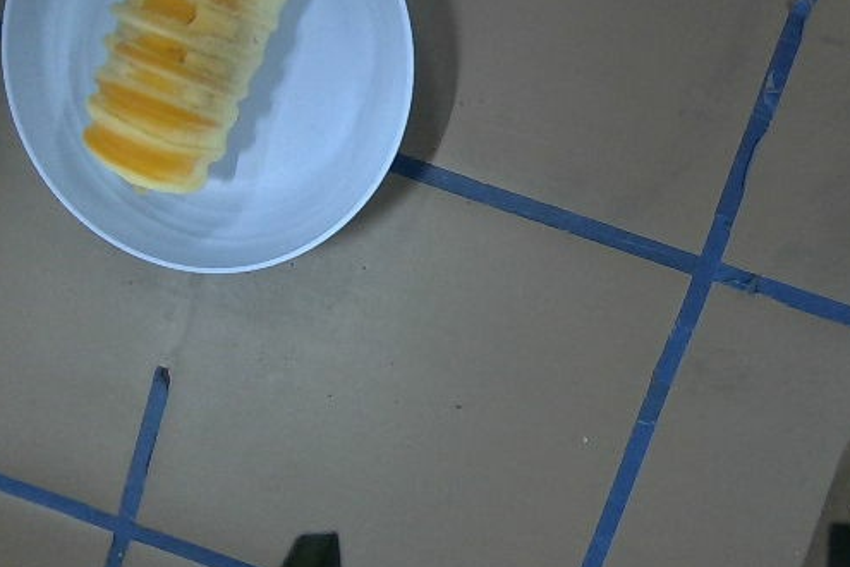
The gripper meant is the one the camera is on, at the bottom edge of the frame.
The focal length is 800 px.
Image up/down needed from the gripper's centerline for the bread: up
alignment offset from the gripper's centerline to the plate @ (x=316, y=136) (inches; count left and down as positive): [+4.4, -3.6]
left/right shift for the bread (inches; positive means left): +6.0
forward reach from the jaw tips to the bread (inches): 8.0
